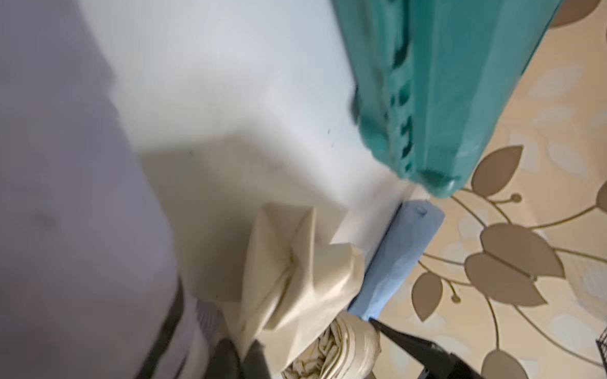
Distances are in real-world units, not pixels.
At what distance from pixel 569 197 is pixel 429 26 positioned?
0.742 metres

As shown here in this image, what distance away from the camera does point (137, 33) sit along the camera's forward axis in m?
0.052

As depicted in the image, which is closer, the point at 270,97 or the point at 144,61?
the point at 144,61

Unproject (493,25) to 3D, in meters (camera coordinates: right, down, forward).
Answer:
(0.040, -0.033, 0.081)

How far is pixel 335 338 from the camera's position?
26.1cm

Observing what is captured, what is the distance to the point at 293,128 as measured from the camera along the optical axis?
0.403ft

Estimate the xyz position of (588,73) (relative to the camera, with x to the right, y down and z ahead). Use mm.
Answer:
(455, -183, 648)

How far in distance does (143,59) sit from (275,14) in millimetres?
39

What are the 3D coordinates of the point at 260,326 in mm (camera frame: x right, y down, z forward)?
(-12, 33, 90)

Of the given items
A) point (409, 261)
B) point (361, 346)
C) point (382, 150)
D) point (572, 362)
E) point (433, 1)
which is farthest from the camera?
point (572, 362)

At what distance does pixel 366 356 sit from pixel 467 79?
9.95 inches

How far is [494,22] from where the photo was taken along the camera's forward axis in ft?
0.261

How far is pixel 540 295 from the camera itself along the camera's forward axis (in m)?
0.742

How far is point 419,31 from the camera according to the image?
85mm

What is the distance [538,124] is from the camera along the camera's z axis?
692 mm

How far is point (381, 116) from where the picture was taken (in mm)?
141

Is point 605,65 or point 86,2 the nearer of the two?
point 86,2

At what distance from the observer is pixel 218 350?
8.7 cm

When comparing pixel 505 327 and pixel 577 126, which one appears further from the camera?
pixel 505 327

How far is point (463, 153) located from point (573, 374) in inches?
30.87

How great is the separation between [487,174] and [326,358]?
1.980 ft

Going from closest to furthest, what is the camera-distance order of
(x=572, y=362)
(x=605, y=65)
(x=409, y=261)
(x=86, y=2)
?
(x=86, y=2) < (x=409, y=261) < (x=605, y=65) < (x=572, y=362)

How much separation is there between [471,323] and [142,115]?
0.872 m
